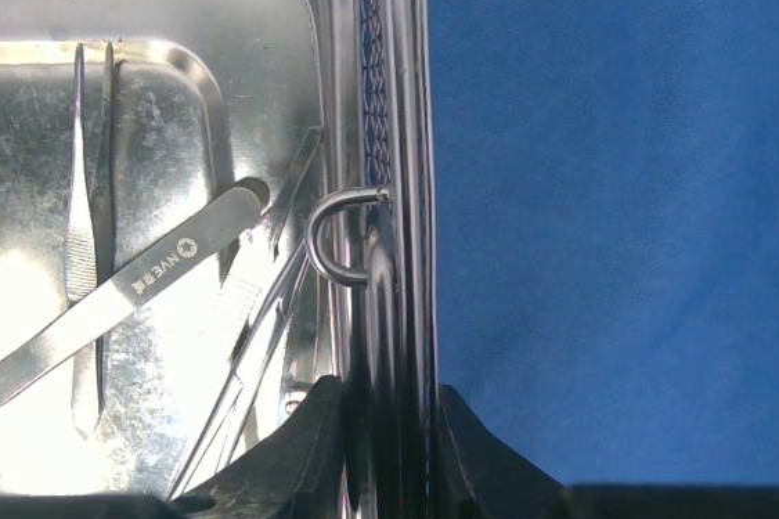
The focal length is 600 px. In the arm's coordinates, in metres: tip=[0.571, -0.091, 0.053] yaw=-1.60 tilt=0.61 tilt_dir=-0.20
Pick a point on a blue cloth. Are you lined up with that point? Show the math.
Blue cloth: at (716, 141)
Spot straight below the gripper: (388, 395)
Gap right in the picture ≈ 0.094 m
Gap up in the picture ≈ 0.062 m
Picture right, in the arm's axes = (cos(yaw), sin(yaw)) = (cos(-1.60), sin(-1.60)) = (-0.029, -1.000)
Picture up, in the arm's axes = (-sin(yaw), cos(yaw)) = (1.000, -0.029)
Move = gap right × picture right + gap up × picture up = 0.094 × (-0.029, -1.000) + 0.062 × (1.000, -0.029) = (0.059, -0.096) m
New position = tip + move = (0.571, -0.091) + (0.059, -0.096) = (0.630, -0.187) m
Length of the move = √(0.059² + (-0.096)²) = 0.113 m
Lined up (within 0.02 m)? 0.113 ≥ 0.02, so no
